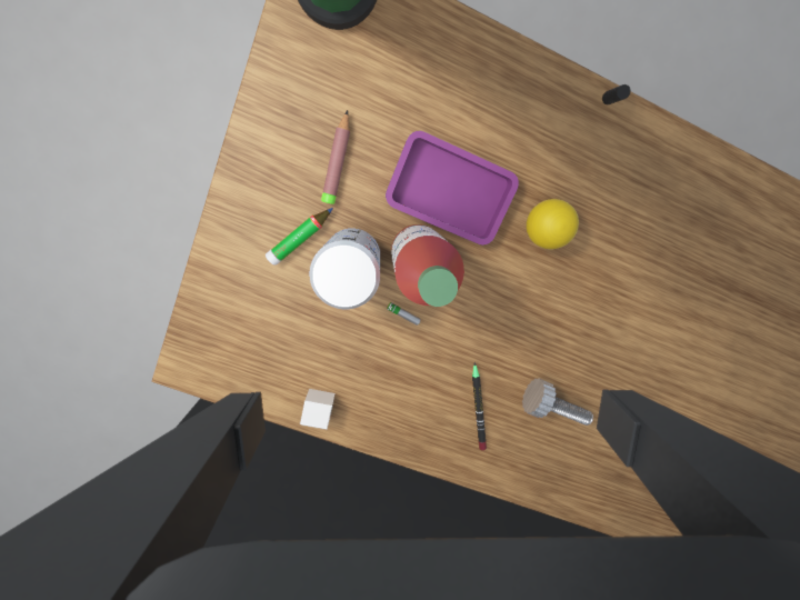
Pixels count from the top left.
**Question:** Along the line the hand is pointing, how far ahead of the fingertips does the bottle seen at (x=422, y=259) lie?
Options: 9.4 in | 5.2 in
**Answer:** 9.4 in

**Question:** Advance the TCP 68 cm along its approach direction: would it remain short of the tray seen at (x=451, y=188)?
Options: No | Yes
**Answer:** No

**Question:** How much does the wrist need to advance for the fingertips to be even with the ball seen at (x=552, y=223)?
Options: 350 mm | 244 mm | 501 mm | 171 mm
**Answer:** 350 mm

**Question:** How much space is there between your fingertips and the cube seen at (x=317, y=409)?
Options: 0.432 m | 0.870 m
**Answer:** 0.432 m

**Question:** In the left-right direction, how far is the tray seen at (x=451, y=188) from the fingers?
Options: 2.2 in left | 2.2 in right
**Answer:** 2.2 in right

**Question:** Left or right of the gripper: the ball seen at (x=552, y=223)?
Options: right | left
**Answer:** right

